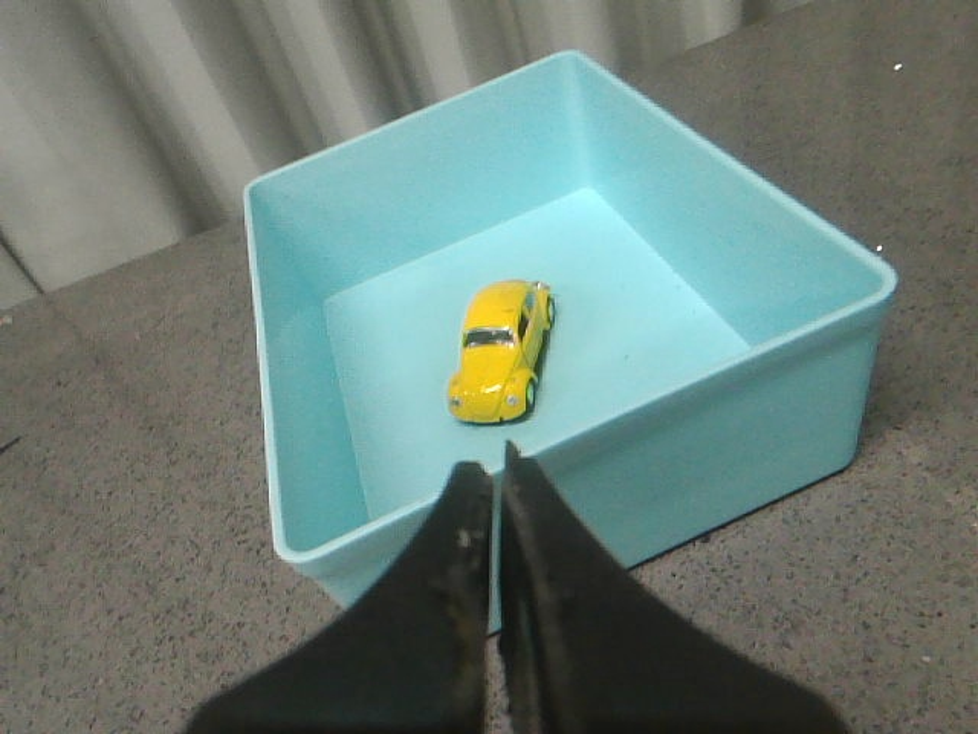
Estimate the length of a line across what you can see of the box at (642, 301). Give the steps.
Actual size: about 25.8 cm
Edge pixels: (259, 355), (889, 267)
Size in the image = sqrt((889 - 259)^2 + (355 - 267)^2) = 636 px
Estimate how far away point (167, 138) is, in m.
0.662
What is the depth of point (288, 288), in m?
0.453
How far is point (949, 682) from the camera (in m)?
0.266
